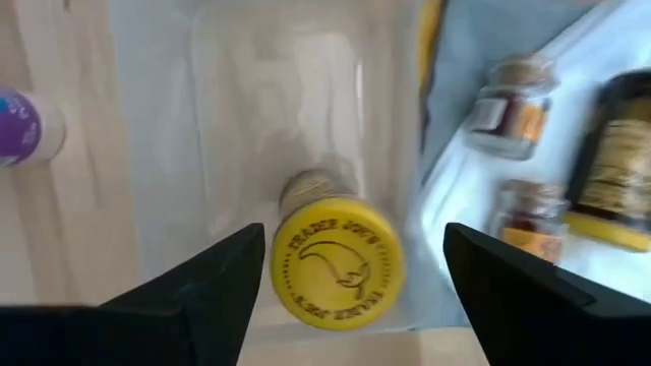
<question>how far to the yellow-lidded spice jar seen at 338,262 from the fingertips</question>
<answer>about 0.012 meters</answer>
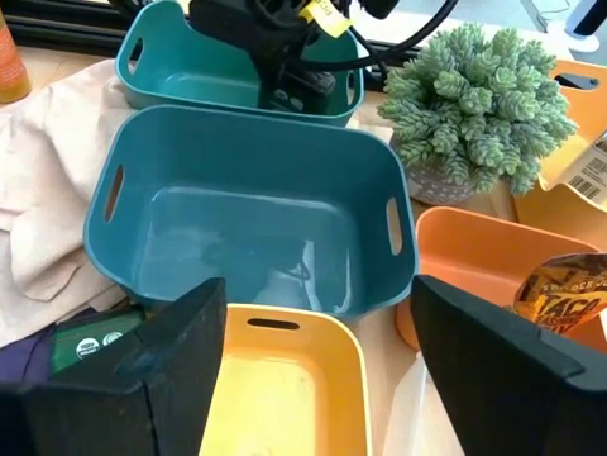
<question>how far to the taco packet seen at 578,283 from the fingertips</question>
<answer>about 0.204 meters</answer>
